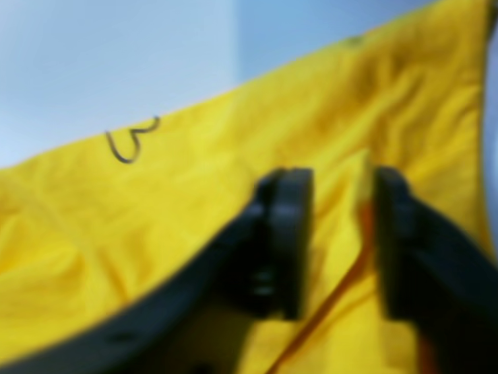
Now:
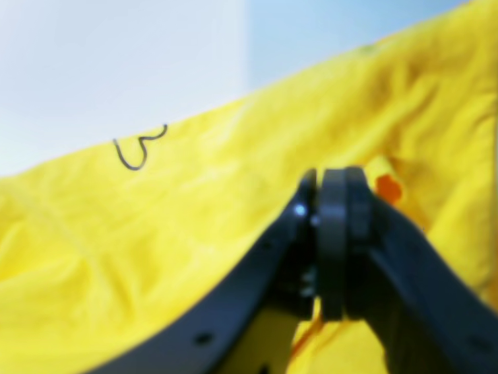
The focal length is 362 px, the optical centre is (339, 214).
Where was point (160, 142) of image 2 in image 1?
[152, 135]
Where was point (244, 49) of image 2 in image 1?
[232, 42]
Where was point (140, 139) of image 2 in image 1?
[132, 131]
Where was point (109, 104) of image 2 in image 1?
[98, 98]
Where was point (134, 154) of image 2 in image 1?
[126, 147]
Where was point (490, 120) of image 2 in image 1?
[474, 112]
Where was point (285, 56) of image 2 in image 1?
[274, 48]
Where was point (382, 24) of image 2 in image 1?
[370, 15]
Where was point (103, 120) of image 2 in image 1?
[92, 114]
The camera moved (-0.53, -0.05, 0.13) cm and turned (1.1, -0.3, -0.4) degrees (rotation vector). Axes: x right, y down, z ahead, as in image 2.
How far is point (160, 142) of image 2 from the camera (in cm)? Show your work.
Match in image 1: (152, 135)
Lens distortion: small
Corrected for the turn = (152, 135) rotated by (-1.1, 0.3, 0.4) degrees = (156, 141)
Disparity in x = 156 − 160 = -4 px, too small to triangulate
Estimated depth ≈ 24.1 cm
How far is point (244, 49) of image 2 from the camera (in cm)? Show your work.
Match in image 1: (232, 42)
Lens distortion: small
Corrected for the turn = (232, 42) rotated by (-1.1, 0.3, 0.4) degrees = (236, 50)
Disparity in x = 236 − 244 = -8 px, too small to triangulate
Estimated depth ≈ 23.0 cm
